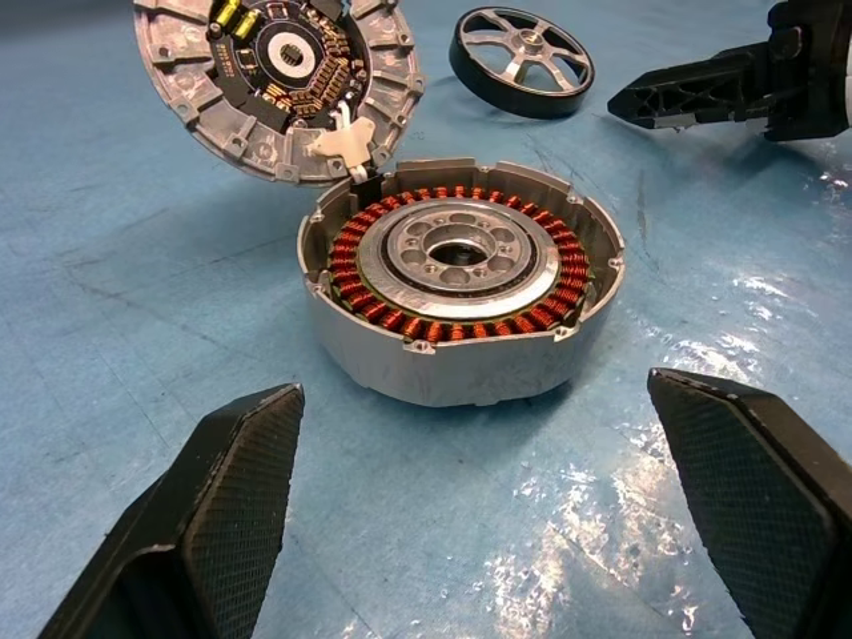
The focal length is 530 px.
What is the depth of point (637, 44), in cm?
37.3
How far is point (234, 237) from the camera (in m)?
0.20
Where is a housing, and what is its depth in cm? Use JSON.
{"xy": [455, 374], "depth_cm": 12.6}
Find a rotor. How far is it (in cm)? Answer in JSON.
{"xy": [521, 55], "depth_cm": 29.0}
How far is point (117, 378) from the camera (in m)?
0.15
